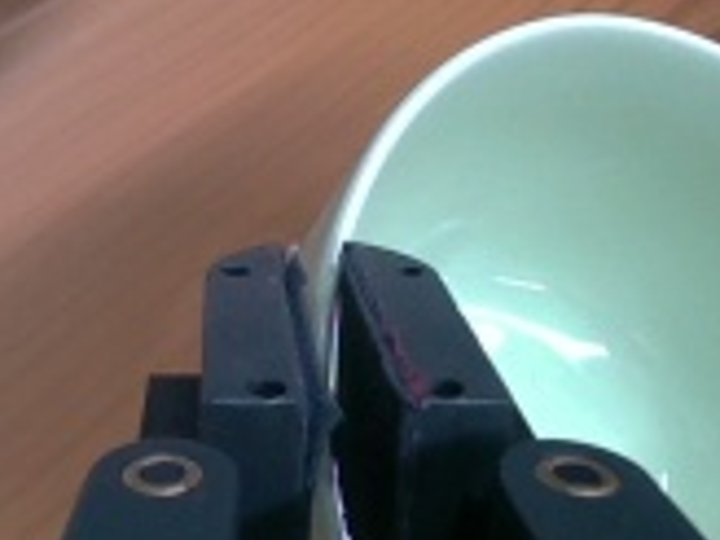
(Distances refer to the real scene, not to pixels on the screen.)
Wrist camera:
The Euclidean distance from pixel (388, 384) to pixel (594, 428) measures 11.5cm.
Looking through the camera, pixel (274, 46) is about 19.3cm away.
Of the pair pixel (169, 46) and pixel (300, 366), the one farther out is pixel (169, 46).
